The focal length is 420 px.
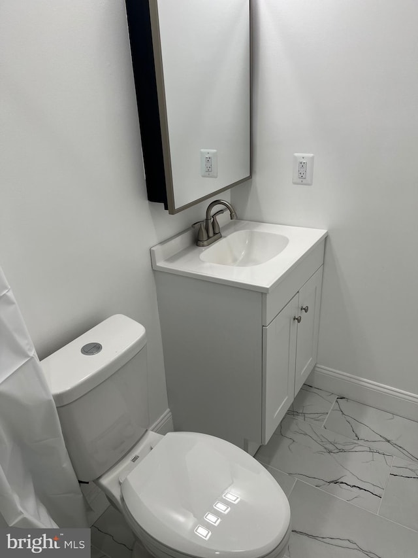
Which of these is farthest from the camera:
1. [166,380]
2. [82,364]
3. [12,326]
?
[166,380]

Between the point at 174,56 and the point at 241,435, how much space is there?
4.51 feet

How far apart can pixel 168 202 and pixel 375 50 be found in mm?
894

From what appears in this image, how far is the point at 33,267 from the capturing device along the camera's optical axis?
1150mm

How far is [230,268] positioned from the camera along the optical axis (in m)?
1.49

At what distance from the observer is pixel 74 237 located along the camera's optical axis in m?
1.25

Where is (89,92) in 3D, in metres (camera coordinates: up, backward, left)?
(0.53, -1.20, 0.34)

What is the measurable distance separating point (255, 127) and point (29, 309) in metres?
1.19

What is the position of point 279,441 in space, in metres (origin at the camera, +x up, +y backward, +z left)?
(-0.71, -1.83, -0.31)

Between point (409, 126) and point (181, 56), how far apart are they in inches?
32.8

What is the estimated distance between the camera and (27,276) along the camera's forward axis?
114 cm

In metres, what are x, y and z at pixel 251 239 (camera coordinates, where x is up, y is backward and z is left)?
(0.18, -1.87, -0.19)

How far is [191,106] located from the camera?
1.44 meters

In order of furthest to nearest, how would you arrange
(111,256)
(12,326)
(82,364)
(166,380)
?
(166,380), (111,256), (82,364), (12,326)

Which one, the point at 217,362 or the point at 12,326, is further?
the point at 217,362

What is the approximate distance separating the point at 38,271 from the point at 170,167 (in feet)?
1.78

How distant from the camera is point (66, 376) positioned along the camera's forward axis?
3.56ft

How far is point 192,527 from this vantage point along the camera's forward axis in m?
1.03

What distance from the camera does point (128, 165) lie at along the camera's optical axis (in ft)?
4.52

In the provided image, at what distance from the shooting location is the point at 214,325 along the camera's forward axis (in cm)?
153

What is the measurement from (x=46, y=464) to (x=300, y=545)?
0.93 meters

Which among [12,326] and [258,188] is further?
[258,188]

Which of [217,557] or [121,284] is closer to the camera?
[217,557]
